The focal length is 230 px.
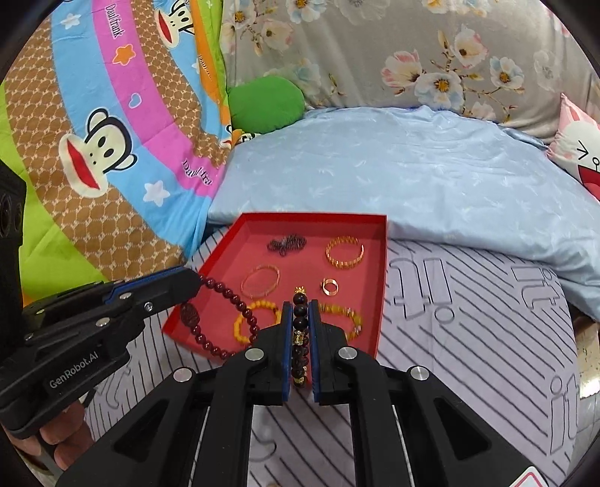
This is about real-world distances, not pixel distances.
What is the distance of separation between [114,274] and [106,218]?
0.358ft

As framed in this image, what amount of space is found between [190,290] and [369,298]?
0.214m

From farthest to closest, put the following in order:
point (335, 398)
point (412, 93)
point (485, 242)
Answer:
point (412, 93), point (485, 242), point (335, 398)

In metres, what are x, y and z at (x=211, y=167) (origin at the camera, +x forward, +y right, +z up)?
(0.553, -0.237, 0.224)

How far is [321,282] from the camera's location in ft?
1.007

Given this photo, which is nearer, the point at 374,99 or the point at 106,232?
the point at 106,232

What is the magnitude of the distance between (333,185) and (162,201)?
358mm

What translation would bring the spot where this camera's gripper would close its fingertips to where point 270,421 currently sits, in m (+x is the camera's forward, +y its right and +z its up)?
(0.057, -0.031, -0.134)

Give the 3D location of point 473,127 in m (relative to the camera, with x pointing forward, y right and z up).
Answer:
(0.604, 0.654, 0.471)

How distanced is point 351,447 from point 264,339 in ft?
0.553

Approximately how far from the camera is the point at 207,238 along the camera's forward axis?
455 millimetres

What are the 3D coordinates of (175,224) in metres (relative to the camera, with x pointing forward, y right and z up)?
(0.434, -0.263, 0.057)

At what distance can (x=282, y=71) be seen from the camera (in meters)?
0.827

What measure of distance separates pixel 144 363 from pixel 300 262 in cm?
28.5

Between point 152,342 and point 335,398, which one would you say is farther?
point 152,342

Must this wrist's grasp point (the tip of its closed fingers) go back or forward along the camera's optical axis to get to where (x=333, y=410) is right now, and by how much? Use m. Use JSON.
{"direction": "forward", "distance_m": 0.057}

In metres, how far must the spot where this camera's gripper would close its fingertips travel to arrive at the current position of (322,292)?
0.172

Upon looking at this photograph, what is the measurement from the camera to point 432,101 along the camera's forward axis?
72.1 cm

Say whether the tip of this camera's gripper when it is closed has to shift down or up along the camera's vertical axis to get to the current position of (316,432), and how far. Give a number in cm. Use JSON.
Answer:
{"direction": "down", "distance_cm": 13.5}

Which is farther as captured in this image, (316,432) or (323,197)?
(323,197)

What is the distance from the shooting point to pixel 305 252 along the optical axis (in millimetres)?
359

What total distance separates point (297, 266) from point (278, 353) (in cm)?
25.7

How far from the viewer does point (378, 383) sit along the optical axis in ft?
0.209

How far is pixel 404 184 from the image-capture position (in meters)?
0.391

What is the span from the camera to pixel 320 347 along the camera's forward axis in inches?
3.39

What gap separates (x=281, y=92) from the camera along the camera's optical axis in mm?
829

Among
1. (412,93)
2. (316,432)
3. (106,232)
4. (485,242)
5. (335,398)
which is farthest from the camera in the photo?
(412,93)
